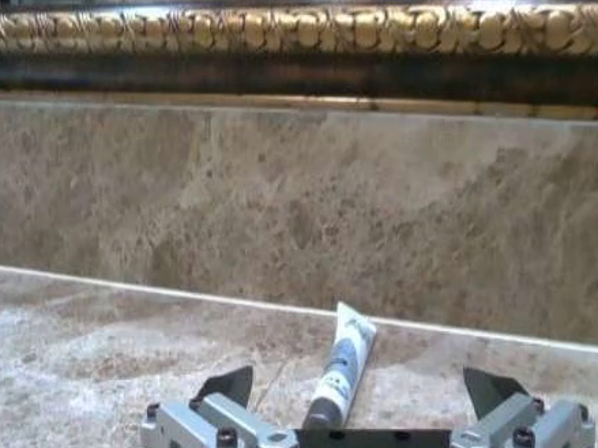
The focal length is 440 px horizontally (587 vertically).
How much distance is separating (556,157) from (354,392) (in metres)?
0.178

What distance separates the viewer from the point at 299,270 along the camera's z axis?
0.362 m

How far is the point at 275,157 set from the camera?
0.345 metres

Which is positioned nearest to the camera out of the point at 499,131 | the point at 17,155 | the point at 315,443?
the point at 315,443

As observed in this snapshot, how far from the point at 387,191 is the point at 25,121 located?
0.322 meters

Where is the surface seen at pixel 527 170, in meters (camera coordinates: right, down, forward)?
(0.156, -0.027, 0.290)

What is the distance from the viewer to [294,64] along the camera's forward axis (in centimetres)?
31.9

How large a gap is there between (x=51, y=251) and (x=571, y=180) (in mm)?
446

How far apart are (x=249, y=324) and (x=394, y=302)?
0.379 feet

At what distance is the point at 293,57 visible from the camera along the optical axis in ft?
1.037

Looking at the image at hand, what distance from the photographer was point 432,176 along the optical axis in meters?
0.311

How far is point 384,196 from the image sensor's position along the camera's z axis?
0.326m

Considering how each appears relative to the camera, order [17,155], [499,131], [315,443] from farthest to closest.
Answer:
[17,155], [499,131], [315,443]

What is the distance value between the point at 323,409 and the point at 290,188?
143 mm

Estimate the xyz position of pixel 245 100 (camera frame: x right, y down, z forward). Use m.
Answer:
(-0.040, -0.071, 0.344)

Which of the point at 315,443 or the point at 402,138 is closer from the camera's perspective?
the point at 315,443

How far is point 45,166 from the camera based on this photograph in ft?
1.366

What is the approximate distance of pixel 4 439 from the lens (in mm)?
275

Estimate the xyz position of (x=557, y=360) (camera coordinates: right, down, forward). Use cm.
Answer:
(18.3, 7.2, 29.6)

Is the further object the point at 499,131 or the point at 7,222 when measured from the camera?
the point at 7,222

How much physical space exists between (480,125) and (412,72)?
54mm

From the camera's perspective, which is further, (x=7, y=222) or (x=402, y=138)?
(x=7, y=222)

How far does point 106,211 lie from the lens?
407mm
